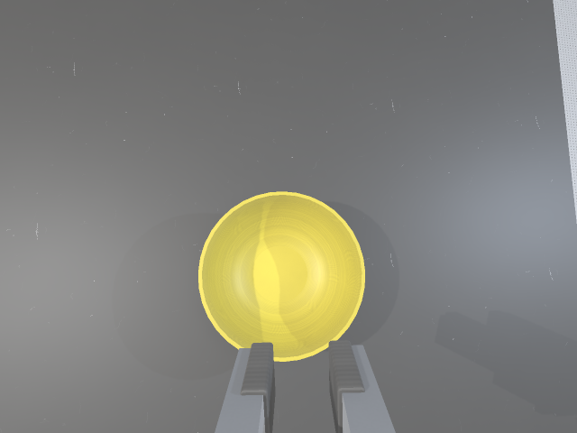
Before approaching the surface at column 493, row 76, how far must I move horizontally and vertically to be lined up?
23.7 cm to the right and 18.7 cm up, roughly.
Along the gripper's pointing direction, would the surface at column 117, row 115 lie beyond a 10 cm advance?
yes
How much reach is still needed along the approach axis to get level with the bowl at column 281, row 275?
The bowl: 18.2 cm.
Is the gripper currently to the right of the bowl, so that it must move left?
yes
